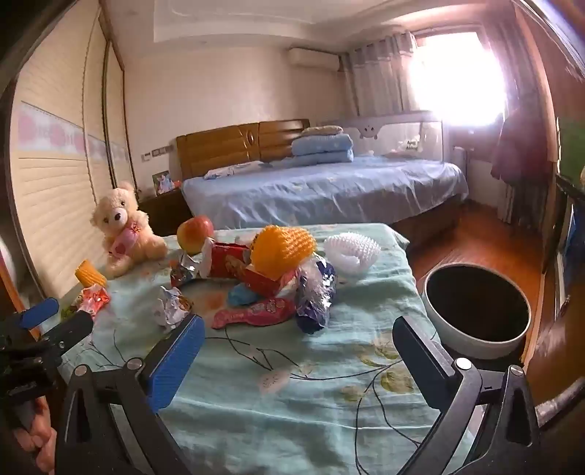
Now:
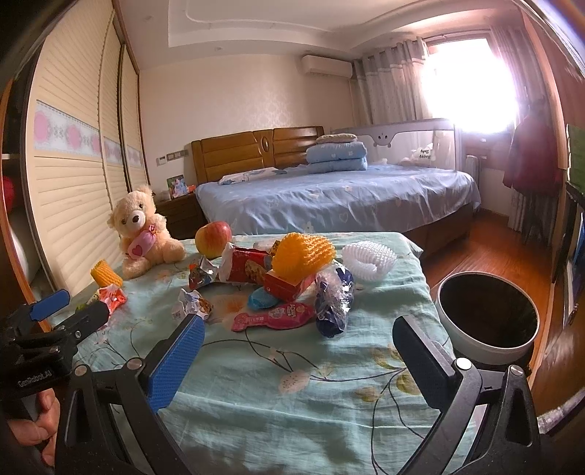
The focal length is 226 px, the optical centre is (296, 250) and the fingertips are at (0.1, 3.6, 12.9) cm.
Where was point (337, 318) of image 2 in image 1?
[317, 313]
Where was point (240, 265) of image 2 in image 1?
[220, 260]
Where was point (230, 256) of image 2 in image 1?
[210, 251]
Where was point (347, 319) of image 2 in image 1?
[328, 315]
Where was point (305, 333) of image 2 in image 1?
[285, 330]
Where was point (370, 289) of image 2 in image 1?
[353, 283]
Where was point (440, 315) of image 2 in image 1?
[427, 308]
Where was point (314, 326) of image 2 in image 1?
[294, 323]
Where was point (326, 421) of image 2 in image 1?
[307, 421]
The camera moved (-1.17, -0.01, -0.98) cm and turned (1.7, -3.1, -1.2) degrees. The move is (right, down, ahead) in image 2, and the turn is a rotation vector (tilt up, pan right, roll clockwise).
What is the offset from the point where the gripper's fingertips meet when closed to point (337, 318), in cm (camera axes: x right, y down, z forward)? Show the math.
In image 1: (317, 313)
Lens distortion: small
With the camera's turn undone = (317, 313) rotated by (-1.7, 3.1, 1.2) degrees = (328, 321)
Disparity in x = 328 - 337 = -9 px, too small to triangulate
Depth ≈ 23.4 cm
Right of the camera ≈ 4.5 cm
Down from the camera ≈ 7.3 cm
From the fingertips = (right, down, depth) - fingertips = (4.5, 7.3, 23.4) - (0.1, 3.6, 12.9) = (4.4, 3.7, 10.5) cm
Would closing now pinch that exact spot? no
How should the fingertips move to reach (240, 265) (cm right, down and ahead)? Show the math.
In image 1: (220, 260)
Lens distortion: small
With the camera's turn undone = (220, 260) rotated by (-1.7, 3.1, 1.2) degrees = (233, 265)
Disparity in x = 233 - 240 = -7 px, too small to triangulate
Depth ≈ 34.6 cm
Right of the camera ≈ -8.8 cm
Down from the camera ≈ 2.3 cm
From the fingertips = (right, down, depth) - fingertips = (-8.8, 2.3, 34.6) - (0.1, 3.6, 12.9) = (-8.9, -1.3, 21.7) cm
Would closing now pinch that exact spot? no
